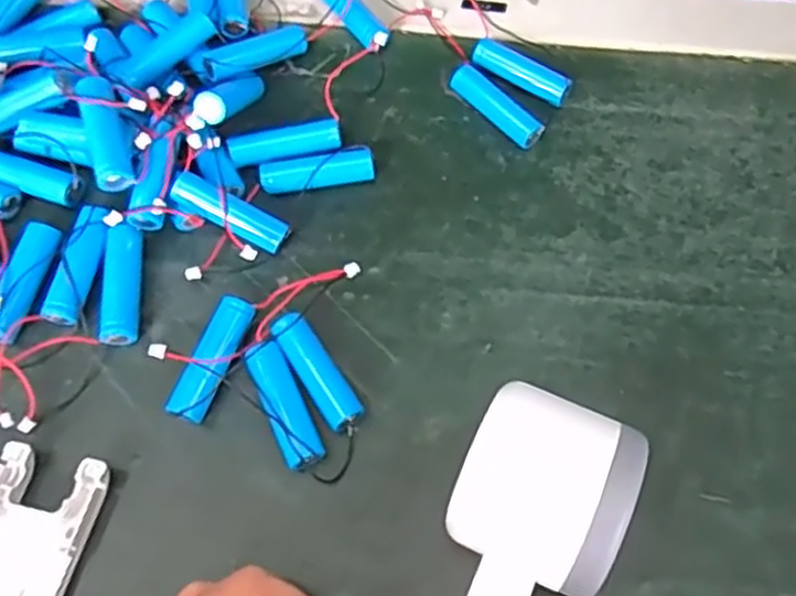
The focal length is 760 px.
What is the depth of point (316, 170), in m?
0.338
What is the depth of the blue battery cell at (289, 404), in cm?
29.9
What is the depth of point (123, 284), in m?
0.311
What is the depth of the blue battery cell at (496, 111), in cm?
36.6
